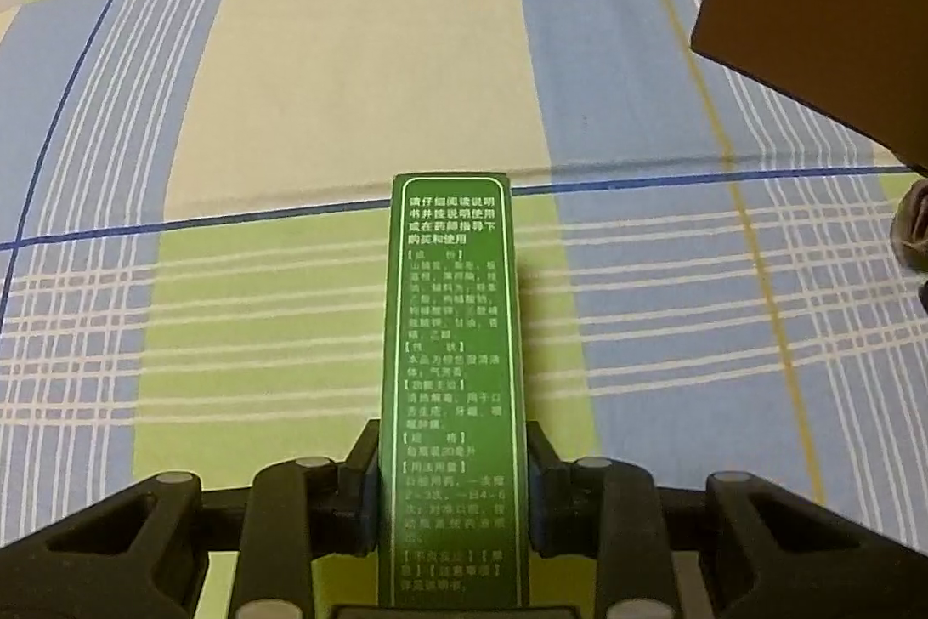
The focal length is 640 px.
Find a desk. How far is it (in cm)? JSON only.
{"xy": [302, 82], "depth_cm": 24.8}
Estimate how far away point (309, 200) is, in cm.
22.2
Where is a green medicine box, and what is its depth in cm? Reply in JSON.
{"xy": [451, 355], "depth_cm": 13.6}
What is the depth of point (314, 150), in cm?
23.2
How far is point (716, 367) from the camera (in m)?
0.191
